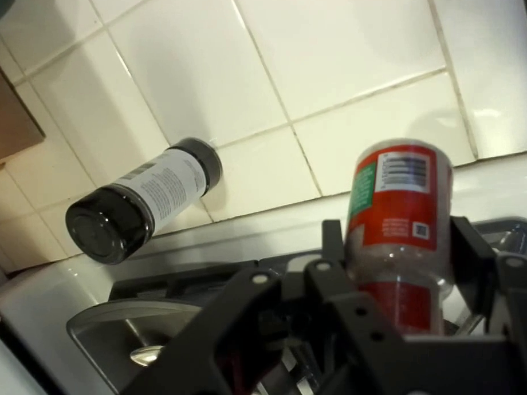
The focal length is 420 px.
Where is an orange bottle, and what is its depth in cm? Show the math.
Position in the image: (400, 212)
Edge pixels: (345, 237), (450, 236)
Apparent size = sqrt((450 - 345)^2 + (237 - 236)^2) = 105 px
Physical size: about 3.7 cm
Depth = focal length * physical size / apparent size = 420 * 3.7 / 105 = 14.8 cm
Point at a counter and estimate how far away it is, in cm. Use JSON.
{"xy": [341, 46], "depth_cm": 26.0}
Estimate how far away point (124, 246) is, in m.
0.252
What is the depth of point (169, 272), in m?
0.441
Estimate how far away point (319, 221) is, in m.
0.333
